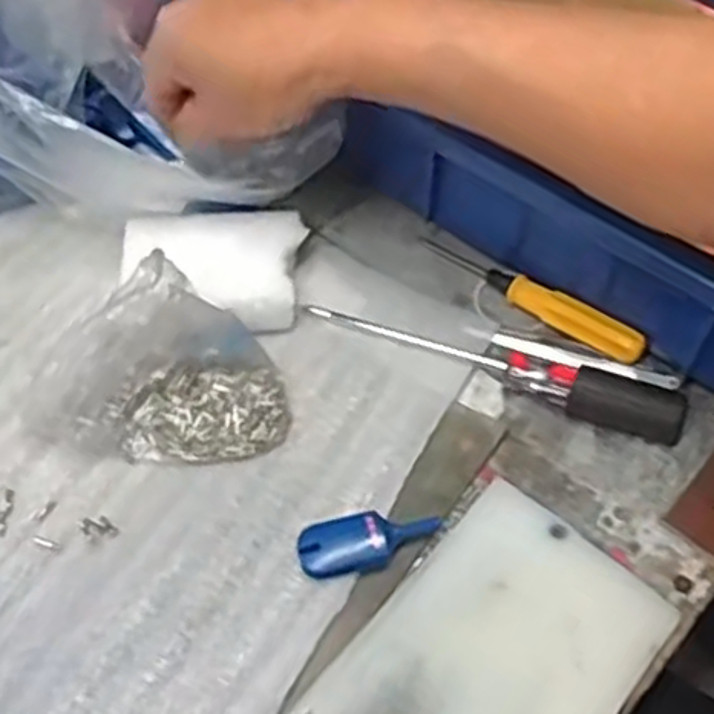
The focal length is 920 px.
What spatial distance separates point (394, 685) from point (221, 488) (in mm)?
112

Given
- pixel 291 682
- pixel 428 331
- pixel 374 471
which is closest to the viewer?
pixel 291 682

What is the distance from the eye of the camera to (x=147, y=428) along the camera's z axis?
398 mm

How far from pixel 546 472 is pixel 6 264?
27.9 cm

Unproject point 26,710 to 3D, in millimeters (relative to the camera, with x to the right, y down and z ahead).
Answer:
(-123, 131, 332)

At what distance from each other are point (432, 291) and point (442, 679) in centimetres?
19.5

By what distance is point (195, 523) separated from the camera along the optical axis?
38.0 cm

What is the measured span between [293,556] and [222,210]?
17.5cm

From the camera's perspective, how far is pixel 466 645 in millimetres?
346

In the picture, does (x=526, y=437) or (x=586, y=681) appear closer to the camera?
(x=586, y=681)

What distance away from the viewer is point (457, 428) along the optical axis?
0.409 metres

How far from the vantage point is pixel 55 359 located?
0.389 meters

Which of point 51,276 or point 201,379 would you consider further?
point 51,276

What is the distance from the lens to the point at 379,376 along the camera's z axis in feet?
1.387

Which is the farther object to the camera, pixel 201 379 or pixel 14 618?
pixel 201 379

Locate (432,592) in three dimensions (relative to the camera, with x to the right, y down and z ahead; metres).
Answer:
(0.030, 0.093, 0.359)

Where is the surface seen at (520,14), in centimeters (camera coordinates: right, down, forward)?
(5.5, -11.4, 32.2)

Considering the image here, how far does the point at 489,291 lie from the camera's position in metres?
0.461

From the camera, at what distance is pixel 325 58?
351 millimetres

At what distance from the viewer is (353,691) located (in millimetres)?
333

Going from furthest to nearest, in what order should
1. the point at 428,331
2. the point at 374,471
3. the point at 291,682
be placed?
the point at 428,331 → the point at 374,471 → the point at 291,682

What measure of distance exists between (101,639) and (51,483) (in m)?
0.075

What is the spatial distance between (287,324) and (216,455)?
0.072 metres
